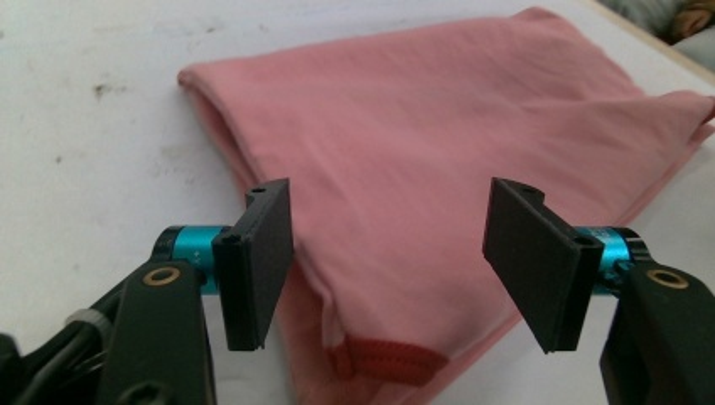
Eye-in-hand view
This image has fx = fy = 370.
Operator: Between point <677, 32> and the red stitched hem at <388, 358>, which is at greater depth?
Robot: point <677, 32>
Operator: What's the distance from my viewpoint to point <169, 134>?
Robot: 16.2 cm
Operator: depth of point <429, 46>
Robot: 24.1 cm
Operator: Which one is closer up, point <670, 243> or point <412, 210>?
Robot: point <412, 210>
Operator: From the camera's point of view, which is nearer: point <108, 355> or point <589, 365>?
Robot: point <108, 355>
